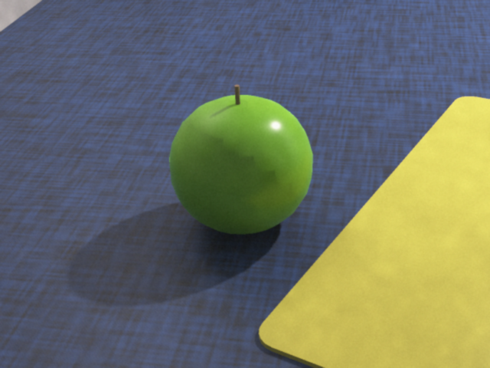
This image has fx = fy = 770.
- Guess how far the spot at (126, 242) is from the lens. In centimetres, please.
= 42.2
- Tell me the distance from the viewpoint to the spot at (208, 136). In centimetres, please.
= 38.7
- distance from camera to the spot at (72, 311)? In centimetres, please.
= 37.3
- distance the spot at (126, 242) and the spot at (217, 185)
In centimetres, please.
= 7.1
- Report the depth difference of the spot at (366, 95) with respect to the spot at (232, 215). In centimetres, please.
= 18.3
